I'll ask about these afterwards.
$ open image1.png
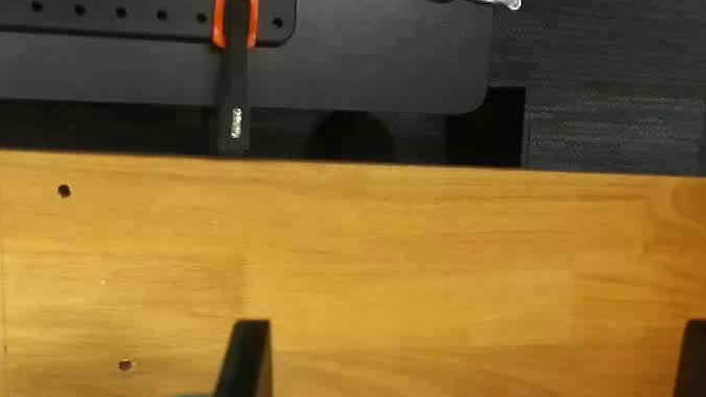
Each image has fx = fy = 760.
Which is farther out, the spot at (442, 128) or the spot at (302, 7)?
the spot at (442, 128)

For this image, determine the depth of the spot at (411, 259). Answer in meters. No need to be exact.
0.58 m

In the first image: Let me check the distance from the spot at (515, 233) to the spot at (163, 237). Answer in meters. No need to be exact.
0.27 m

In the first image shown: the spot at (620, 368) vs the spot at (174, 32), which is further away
the spot at (620, 368)

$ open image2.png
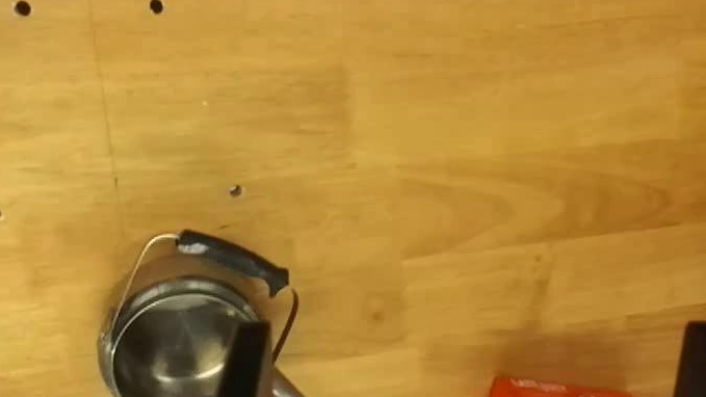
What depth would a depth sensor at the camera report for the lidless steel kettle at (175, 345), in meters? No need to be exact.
0.50 m

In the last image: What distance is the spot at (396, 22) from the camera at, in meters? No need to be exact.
0.53 m

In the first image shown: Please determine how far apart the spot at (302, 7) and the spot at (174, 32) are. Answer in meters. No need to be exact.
0.09 m

